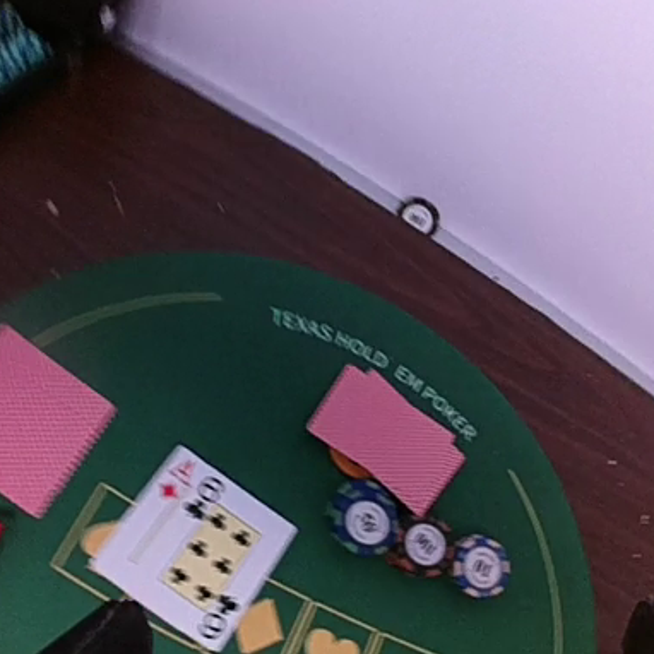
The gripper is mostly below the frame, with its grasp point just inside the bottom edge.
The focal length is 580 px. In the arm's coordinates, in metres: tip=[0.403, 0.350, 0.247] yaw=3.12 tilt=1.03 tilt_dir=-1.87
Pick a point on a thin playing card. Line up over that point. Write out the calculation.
Thin playing card: pixel (197, 545)
Where the gripper would land: (215, 648)
Gap right in the image: about -0.013 m
Gap up in the image: about 0.057 m
Image right, in the arm's axes = (cos(yaw), sin(yaw)) = (cos(3.12), sin(3.12)) = (-1.000, 0.022)
Image up, in the arm's axes = (-sin(yaw), cos(yaw)) = (-0.022, -1.000)
Move = gap right * image right + gap up * image up = -0.013 * (-1.000, 0.022) + 0.057 * (-0.022, -1.000) = (0.012, -0.057) m
Goal = tip + move = (0.403, 0.350) + (0.012, -0.057) = (0.415, 0.293) m
Length of the move = sqrt(0.012^2 + (-0.057)^2) = 0.058 m
Lined up already (within 0.02 m)? 0.058 >= 0.02, so no
